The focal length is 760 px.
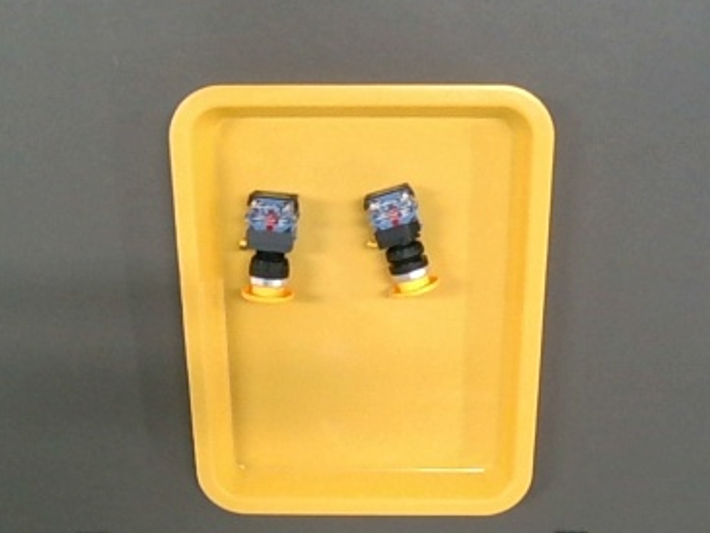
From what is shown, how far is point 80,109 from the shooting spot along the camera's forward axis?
55.8 cm

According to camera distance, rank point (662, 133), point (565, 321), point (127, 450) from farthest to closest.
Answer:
point (127, 450), point (565, 321), point (662, 133)

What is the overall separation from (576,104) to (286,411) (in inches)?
12.76

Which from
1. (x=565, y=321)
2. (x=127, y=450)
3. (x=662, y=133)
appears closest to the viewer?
(x=662, y=133)

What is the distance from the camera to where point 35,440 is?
628 millimetres

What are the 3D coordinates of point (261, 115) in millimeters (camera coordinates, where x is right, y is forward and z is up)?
(-67, 544, 107)

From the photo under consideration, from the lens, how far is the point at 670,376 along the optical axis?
0.589 metres

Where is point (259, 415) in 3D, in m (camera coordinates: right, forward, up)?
(-0.077, 0.609, -0.121)

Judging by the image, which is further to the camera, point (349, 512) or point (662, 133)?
point (349, 512)

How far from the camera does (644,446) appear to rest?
23.82 inches

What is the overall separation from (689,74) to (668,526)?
368mm

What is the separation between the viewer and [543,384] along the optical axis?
1.954 feet

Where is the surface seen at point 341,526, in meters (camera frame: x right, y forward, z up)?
(-0.011, 0.635, -0.222)

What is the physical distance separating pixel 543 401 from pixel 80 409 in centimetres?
37.8

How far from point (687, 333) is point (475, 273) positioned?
174mm

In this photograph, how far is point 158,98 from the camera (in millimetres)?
553

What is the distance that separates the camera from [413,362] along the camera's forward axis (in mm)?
594

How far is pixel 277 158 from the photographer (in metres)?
0.557

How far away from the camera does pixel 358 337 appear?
0.591m

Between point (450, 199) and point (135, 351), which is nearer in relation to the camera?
point (450, 199)

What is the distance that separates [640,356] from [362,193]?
0.833 feet

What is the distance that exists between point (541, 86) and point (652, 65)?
7.9 centimetres

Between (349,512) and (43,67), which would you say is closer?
(43,67)
